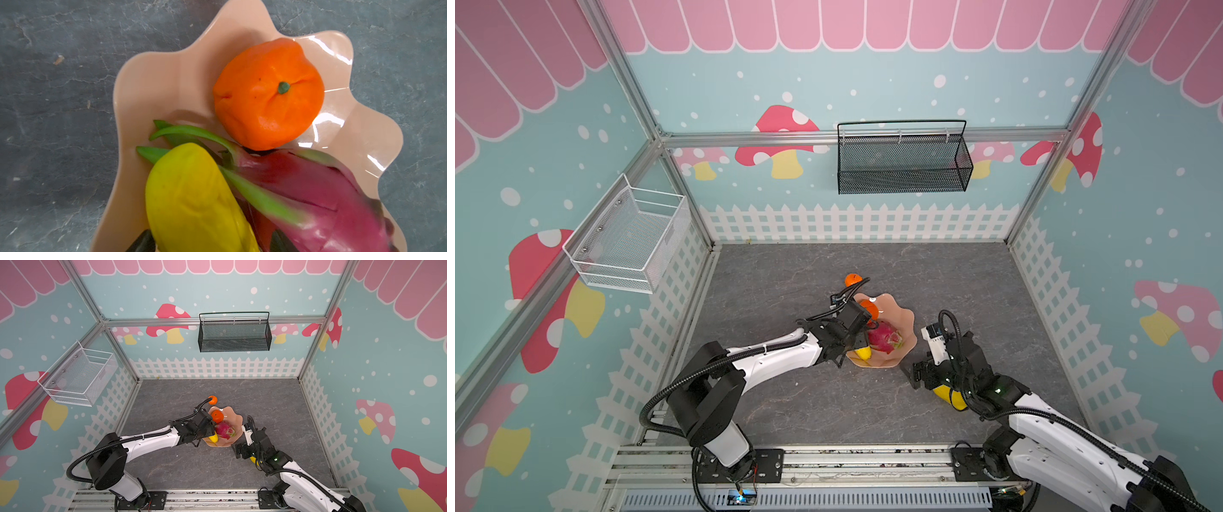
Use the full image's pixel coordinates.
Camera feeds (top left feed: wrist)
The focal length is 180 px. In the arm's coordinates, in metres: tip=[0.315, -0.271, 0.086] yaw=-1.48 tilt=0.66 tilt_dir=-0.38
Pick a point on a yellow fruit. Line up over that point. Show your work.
Yellow fruit: at (201, 219)
Spot straight below the gripper: (209, 241)
Offset right in the image ≈ -0.008 m
Offset up in the image ≈ 0.015 m
Image right, in the arm's axes = (cos(yaw), sin(yaw)) = (cos(-1.48), sin(-1.48)) = (0.091, -0.996)
Image up, in the arm's axes = (-sin(yaw), cos(yaw)) = (0.996, 0.091)
Move = offset right × image right + offset up × image up = -0.008 × (0.091, -0.996) + 0.015 × (0.996, 0.091) = (0.014, 0.009) m
New position = tip + move = (0.315, -0.271) + (0.014, 0.009) = (0.329, -0.262) m
Distance to move = √(0.014² + 0.009²) = 0.017 m
Lined up already (within 0.02 m)? 0.017 < 0.02, so yes
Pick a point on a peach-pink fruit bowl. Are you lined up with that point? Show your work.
Peach-pink fruit bowl: at (163, 80)
Spot straight below the gripper: (209, 241)
Offset right in the image ≈ -0.023 m
Offset up in the image ≈ 0.088 m
Image right, in the arm's axes = (cos(yaw), sin(yaw)) = (cos(-1.48), sin(-1.48)) = (0.091, -0.996)
Image up, in the arm's axes = (-sin(yaw), cos(yaw)) = (0.996, 0.091)
Move = offset right × image right + offset up × image up = -0.023 × (0.091, -0.996) + 0.088 × (0.996, 0.091) = (0.086, 0.031) m
New position = tip + move = (0.315, -0.271) + (0.086, 0.031) = (0.401, -0.240) m
Distance to move = √(0.086² + 0.031²) = 0.091 m
Lined up (within 0.02 m)? 0.091 ≥ 0.02, so no
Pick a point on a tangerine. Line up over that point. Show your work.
Tangerine: at (269, 94)
Spot straight below the gripper: (209, 241)
Offset right in the image ≈ 0.035 m
Offset up in the image ≈ 0.076 m
Image right, in the arm's axes = (cos(yaw), sin(yaw)) = (cos(-1.48), sin(-1.48)) = (0.091, -0.996)
Image up, in the arm's axes = (-sin(yaw), cos(yaw)) = (0.996, 0.091)
Move = offset right × image right + offset up × image up = 0.035 × (0.091, -0.996) + 0.076 × (0.996, 0.091) = (0.079, -0.028) m
New position = tip + move = (0.315, -0.271) + (0.079, -0.028) = (0.394, -0.299) m
Distance to move = √(0.079² + (-0.028)²) = 0.084 m
Lined up already (within 0.02 m)? 0.084 ≥ 0.02, so no
